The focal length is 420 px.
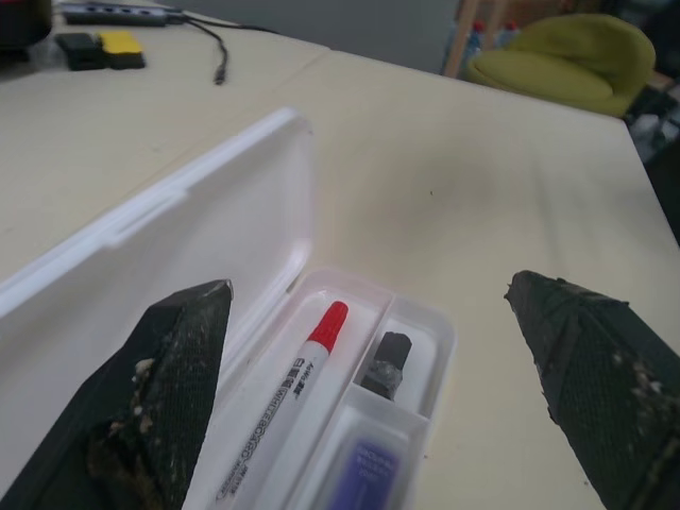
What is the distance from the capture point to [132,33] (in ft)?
1.72

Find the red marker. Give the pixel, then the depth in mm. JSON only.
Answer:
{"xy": [287, 393], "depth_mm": 194}

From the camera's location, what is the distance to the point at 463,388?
21.5 centimetres

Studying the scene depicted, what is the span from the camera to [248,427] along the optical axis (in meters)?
0.18

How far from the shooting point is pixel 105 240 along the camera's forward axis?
0.349ft

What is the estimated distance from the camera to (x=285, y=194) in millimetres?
200

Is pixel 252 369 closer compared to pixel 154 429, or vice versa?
pixel 154 429

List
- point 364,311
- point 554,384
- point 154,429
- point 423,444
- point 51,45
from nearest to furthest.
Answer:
1. point 154,429
2. point 554,384
3. point 423,444
4. point 364,311
5. point 51,45

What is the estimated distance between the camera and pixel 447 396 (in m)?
0.21

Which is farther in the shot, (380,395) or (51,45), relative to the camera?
(51,45)

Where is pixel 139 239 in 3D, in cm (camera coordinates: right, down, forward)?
(-5.5, -0.5, 11.5)

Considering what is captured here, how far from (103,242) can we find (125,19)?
0.56m

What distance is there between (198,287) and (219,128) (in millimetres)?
324

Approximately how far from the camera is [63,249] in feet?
0.33

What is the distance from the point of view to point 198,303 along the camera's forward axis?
8.2cm

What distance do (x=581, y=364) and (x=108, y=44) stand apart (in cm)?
52.2

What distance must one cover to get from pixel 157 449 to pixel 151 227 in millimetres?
72

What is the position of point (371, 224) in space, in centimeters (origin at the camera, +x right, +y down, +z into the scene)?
(2.2, -2.3, 30.3)
